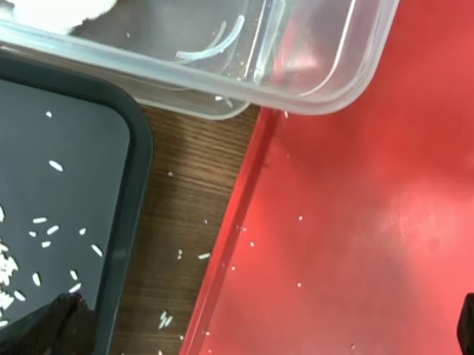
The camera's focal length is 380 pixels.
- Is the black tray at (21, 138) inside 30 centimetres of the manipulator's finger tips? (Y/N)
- Y
